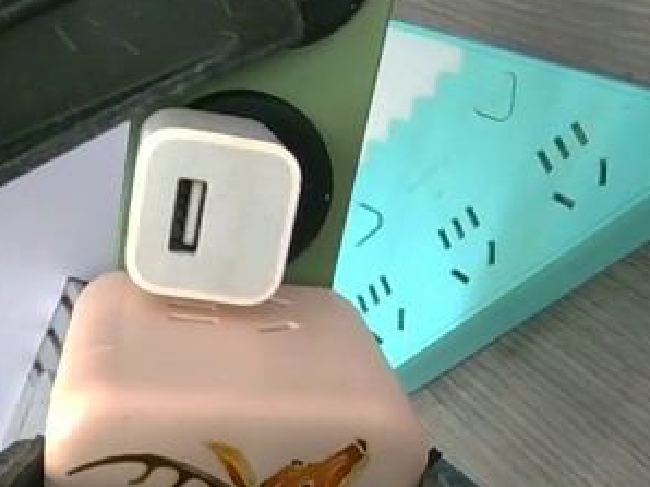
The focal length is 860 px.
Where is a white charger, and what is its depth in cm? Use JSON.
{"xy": [214, 184], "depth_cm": 13.5}
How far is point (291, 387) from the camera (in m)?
0.124
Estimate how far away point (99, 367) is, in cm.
12.4
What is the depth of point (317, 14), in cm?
15.7
